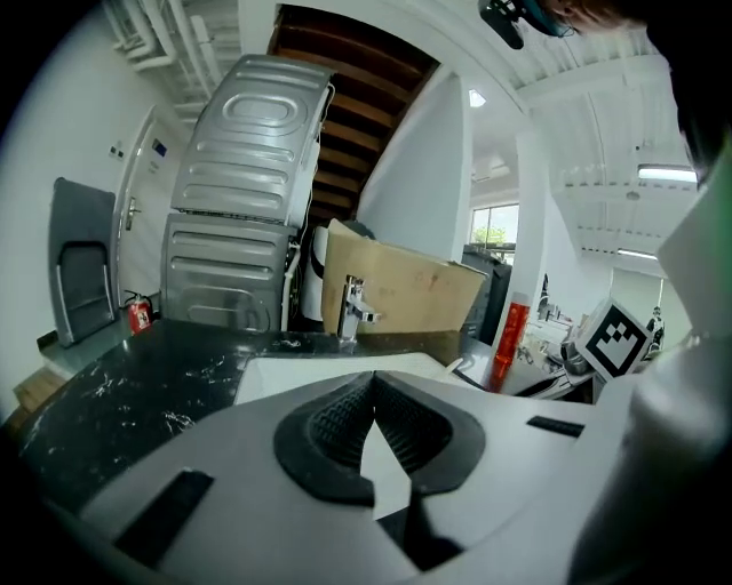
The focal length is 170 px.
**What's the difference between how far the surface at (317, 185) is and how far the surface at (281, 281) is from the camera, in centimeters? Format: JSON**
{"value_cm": 118.9}

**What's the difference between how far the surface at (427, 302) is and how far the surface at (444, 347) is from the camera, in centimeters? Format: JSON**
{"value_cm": 7.3}

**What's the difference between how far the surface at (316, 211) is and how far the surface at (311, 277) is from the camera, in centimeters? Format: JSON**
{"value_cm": 81.0}

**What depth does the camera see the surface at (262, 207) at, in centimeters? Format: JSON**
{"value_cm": 53.5}

